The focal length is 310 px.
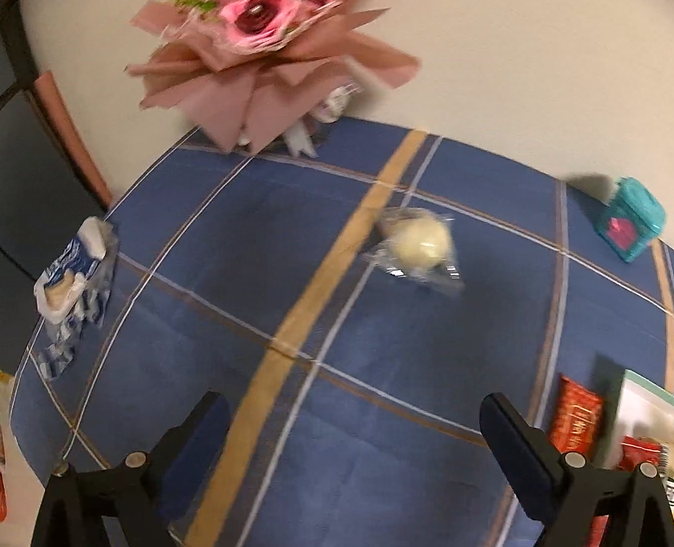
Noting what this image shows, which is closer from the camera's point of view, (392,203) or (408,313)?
(408,313)

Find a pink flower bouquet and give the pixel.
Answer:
(264, 46)

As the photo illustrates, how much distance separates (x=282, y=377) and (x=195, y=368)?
8.7 cm

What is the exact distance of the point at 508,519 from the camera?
0.16 m

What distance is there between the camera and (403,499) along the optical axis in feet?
0.59

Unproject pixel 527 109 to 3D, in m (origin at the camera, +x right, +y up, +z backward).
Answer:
(0.253, 0.235, -0.317)

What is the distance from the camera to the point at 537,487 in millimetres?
54

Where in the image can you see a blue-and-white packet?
(73, 285)

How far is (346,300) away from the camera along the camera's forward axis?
0.914 feet

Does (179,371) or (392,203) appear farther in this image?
(392,203)

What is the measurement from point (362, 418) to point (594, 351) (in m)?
0.24

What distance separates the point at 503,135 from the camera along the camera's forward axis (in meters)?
0.37

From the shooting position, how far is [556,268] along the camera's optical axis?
277 mm

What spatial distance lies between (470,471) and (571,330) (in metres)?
0.17

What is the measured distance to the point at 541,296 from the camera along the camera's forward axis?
0.26 meters

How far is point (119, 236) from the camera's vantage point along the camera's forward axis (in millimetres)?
370

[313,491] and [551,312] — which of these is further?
[551,312]

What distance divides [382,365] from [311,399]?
65 millimetres

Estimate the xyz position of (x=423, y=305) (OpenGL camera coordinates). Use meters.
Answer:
(0.078, -0.028, -0.269)
